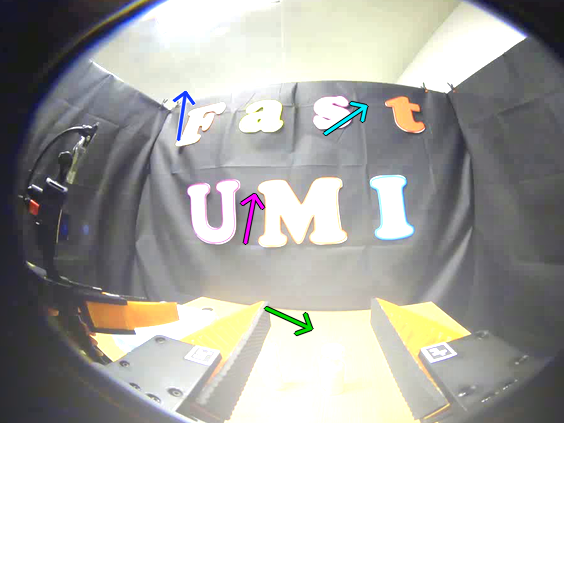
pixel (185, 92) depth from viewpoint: 1.704 m
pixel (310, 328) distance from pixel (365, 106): 1.198 m
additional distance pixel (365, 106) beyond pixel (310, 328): 0.248 m
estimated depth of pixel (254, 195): 0.919 m
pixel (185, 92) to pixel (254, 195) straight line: 1.908 m
